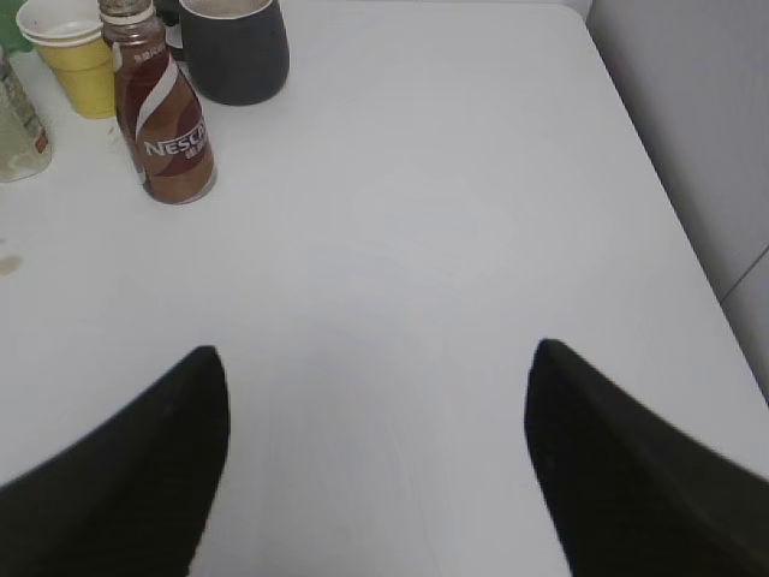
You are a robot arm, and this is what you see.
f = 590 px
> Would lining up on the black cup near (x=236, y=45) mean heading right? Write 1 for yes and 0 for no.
0
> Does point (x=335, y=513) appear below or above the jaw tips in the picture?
below
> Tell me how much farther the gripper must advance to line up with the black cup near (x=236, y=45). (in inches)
16.2 inches
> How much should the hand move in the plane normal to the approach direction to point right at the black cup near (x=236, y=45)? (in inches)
4.3 inches left and 1.5 inches up
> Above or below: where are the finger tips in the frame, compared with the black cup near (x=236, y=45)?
below
